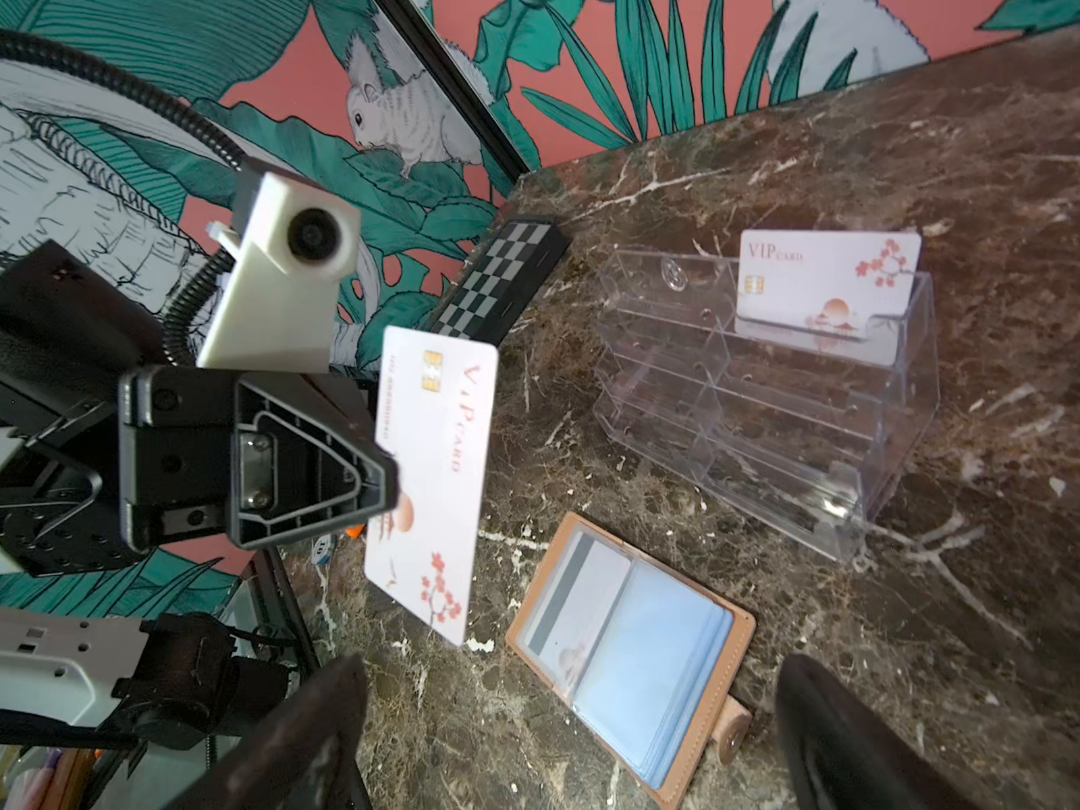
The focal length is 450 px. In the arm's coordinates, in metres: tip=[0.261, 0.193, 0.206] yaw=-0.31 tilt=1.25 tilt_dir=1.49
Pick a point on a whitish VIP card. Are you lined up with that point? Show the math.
Whitish VIP card: at (439, 372)
Spot straight below the gripper: (791, 764)
Gap right in the picture ≈ -0.027 m
Gap up in the picture ≈ 0.078 m
Picture right, in the arm's axes = (cos(yaw), sin(yaw)) = (cos(-0.31), sin(-0.31)) = (0.952, -0.305)
Picture up, in the arm's axes = (-sin(yaw), cos(yaw)) = (0.305, 0.952)
Move = gap right × picture right + gap up × picture up = -0.027 × (0.952, -0.305) + 0.078 × (0.305, 0.952) = (-0.002, 0.082) m
New position = tip + move = (0.261, 0.193) + (-0.002, 0.082) = (0.259, 0.275) m
Length of the move = √((-0.002)² + 0.082²) = 0.082 m
Lined up (within 0.02 m)? 0.082 ≥ 0.02, so no
